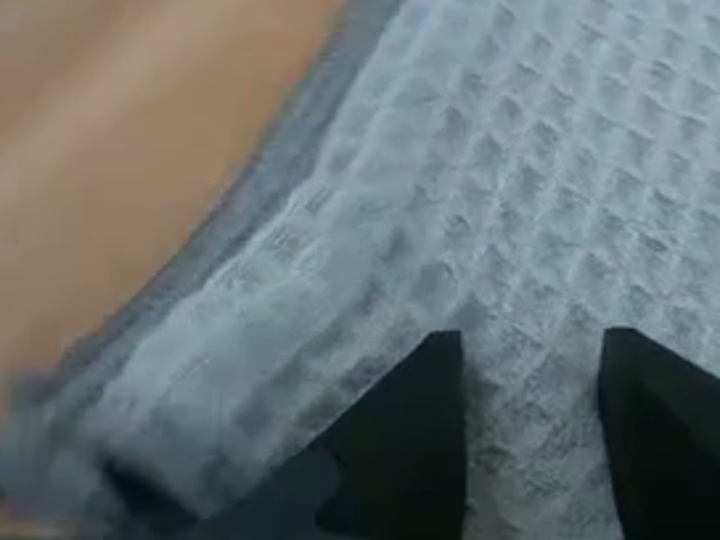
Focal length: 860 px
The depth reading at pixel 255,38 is 15.2 cm.
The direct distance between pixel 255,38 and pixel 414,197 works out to 4.6 cm.
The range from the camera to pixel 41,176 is 13.9 cm.
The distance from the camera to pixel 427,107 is 13.7 cm.
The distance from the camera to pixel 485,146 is 13.3 cm.
